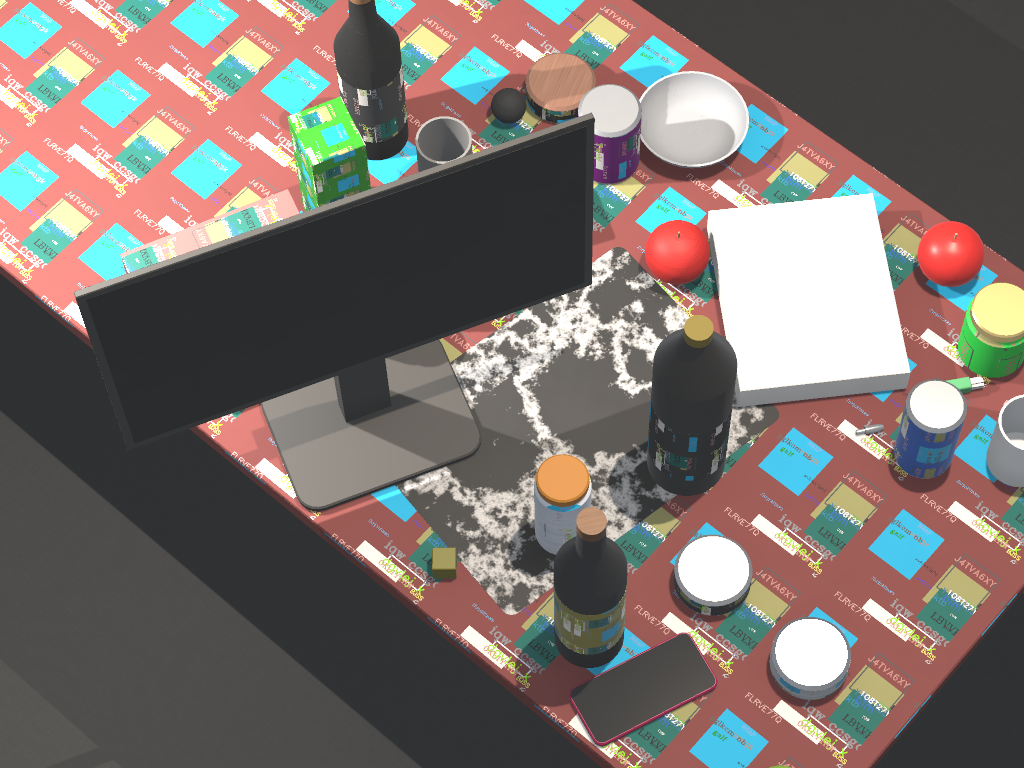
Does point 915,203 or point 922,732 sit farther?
point 922,732

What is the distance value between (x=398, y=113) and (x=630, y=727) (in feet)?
2.577

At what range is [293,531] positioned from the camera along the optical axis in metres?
3.654

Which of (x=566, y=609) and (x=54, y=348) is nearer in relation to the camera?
(x=566, y=609)

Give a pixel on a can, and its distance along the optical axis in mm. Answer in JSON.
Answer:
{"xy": [930, 428], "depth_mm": 2755}

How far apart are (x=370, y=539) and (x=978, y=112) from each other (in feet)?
5.071

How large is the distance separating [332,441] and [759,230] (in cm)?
55.4

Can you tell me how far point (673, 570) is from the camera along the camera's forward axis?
9.237 ft

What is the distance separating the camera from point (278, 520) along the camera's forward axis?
12.017ft

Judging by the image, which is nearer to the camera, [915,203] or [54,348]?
[915,203]

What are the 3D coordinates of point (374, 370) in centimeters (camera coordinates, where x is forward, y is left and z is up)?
(281.6, 15.2, 1.5)

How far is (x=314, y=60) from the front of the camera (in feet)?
10.296

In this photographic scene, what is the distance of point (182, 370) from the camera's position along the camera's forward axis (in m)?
2.635

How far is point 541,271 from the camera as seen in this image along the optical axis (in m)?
2.749

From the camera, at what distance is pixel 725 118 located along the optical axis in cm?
307.8

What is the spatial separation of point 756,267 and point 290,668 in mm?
1003

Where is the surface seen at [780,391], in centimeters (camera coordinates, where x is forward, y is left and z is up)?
(288.3, -30.3, -0.8)

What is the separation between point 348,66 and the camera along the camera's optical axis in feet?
9.533
